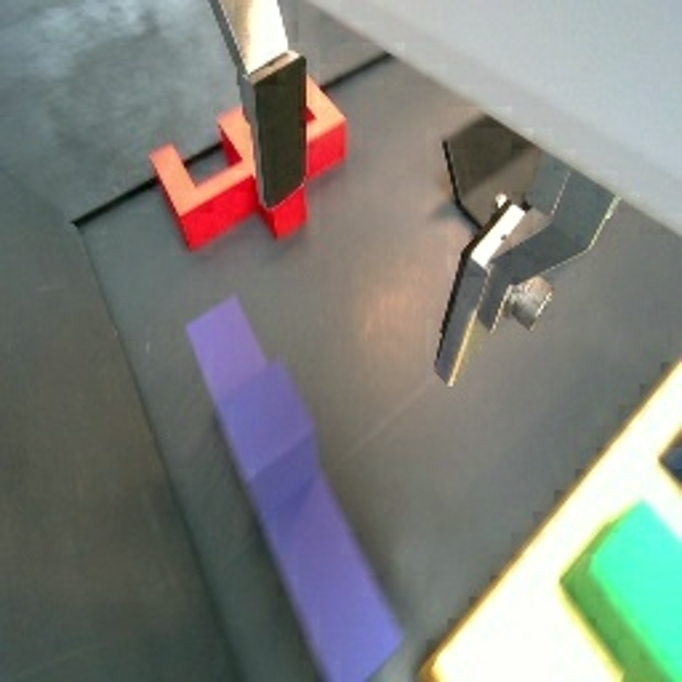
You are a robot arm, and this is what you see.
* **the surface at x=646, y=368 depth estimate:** 28.5 centimetres
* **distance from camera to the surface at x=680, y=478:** 19.6 centimetres
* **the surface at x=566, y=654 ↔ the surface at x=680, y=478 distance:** 8.8 centimetres
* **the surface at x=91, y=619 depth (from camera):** 18.0 centimetres
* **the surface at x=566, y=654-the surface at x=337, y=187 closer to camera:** The surface at x=566, y=654
